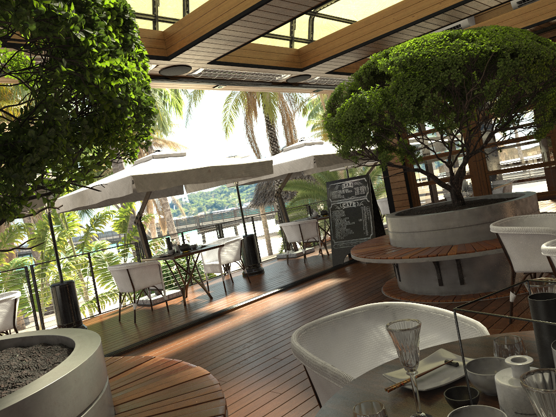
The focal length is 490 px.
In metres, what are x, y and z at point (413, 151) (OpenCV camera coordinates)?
(1.78, -0.74, 6.41)

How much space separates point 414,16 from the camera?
5578 millimetres

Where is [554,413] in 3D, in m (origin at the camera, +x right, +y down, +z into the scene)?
(0.40, 0.30, 0.72)

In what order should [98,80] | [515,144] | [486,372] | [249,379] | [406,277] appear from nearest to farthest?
[486,372]
[98,80]
[249,379]
[406,277]
[515,144]

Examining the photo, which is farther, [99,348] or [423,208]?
[423,208]

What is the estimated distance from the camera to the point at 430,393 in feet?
4.18

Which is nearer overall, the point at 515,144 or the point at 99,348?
the point at 99,348

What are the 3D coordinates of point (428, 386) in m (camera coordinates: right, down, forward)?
(0.39, 0.47, 1.29)

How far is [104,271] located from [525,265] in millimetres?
12147

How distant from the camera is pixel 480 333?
172 cm

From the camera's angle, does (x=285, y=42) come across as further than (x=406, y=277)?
Yes

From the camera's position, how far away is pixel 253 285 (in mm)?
7720

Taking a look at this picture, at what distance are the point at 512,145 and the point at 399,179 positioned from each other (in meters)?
2.02

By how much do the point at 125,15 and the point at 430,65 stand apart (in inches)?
129

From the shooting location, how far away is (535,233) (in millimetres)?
3508

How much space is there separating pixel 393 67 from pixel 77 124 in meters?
3.52

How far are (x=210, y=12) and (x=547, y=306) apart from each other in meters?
4.36

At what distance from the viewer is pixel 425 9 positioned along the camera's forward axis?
5470 mm

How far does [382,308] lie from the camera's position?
6.95 ft

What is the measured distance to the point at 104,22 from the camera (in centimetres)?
151

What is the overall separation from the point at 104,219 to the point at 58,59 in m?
12.8

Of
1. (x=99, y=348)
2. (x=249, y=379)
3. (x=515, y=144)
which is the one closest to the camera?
(x=99, y=348)

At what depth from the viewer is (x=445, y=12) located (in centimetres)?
540
